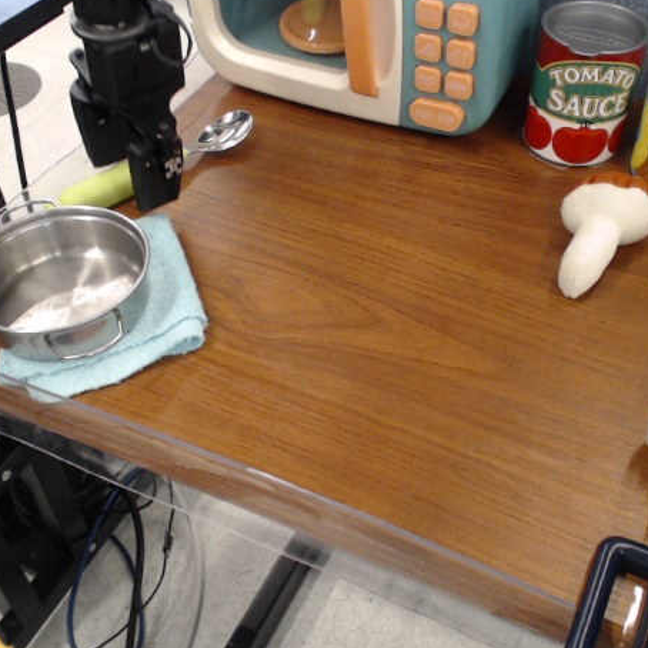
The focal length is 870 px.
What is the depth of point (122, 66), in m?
0.470
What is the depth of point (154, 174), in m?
0.500
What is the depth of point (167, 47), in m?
0.484
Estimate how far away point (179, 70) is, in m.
0.499
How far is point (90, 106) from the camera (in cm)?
52.2
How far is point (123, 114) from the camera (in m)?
0.484
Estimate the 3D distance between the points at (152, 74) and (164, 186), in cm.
6.7
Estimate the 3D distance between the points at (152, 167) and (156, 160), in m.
0.005
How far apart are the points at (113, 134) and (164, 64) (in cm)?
7.9
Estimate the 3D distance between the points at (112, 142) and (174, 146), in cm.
7.6
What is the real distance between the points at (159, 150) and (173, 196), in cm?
4.7
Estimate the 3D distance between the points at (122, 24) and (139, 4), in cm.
1.5
